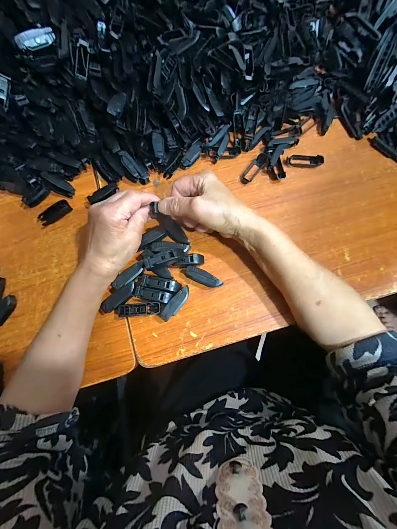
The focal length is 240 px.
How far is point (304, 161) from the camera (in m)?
0.37
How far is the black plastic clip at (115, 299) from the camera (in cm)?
32.0
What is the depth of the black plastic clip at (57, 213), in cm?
35.9
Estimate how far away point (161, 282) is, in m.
0.32
